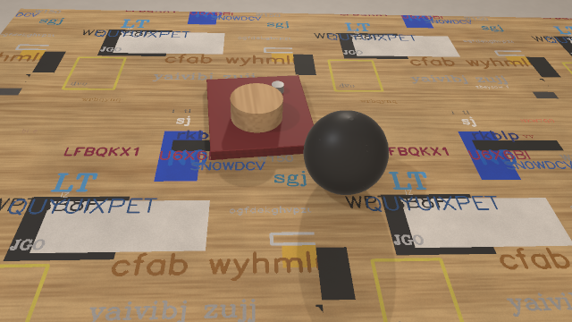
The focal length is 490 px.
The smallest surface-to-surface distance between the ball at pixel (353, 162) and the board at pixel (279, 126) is 0.5 in.
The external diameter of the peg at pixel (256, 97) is 1.6 in.
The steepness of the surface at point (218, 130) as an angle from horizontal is 0°.
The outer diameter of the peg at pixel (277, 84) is 0.4 in.
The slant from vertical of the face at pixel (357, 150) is 42°.
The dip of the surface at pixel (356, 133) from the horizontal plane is 24°.
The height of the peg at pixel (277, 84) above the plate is 0.3 in.
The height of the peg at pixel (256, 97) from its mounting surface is 0.7 in.
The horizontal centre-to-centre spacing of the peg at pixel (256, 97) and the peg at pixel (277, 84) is 1.6 in.
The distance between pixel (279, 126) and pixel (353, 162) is 3.7 in.
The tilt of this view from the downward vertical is 48°.
